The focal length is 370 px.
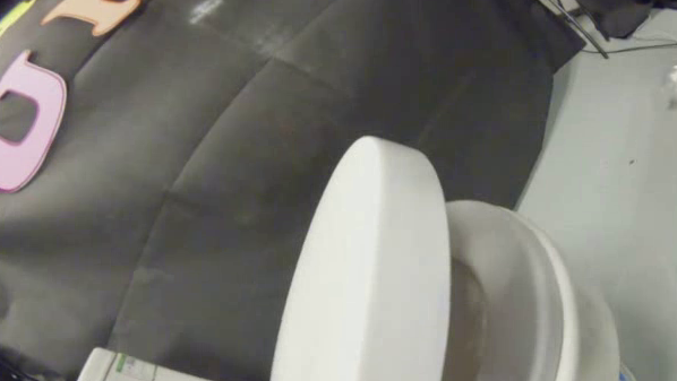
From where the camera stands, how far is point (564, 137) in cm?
75.7

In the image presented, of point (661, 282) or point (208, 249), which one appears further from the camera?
point (208, 249)

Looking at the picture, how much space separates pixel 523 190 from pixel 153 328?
86.8 centimetres

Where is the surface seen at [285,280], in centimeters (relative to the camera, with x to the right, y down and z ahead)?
(-10.5, 19.0, 68.8)

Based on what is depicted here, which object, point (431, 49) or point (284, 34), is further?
point (431, 49)

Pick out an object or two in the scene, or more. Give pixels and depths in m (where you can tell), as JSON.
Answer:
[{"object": "lid", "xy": [363, 320]}, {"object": "seat", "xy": [522, 320]}, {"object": "pale floor", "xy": [630, 173], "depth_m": 0.534}]

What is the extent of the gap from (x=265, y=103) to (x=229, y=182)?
169mm

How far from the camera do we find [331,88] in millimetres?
671

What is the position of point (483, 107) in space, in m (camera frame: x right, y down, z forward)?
(0.292, -0.218, 0.745)

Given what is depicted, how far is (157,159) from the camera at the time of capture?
62.1 centimetres

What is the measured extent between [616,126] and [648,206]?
0.266 metres

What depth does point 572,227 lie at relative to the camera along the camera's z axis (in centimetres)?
58.7

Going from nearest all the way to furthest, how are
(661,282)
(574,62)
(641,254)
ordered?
(661,282) < (641,254) < (574,62)

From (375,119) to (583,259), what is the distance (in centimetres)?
47.8

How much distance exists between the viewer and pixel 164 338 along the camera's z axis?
2.104 ft

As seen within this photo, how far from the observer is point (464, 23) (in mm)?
718

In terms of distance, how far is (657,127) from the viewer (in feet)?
1.737

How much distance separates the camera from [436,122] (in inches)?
28.39
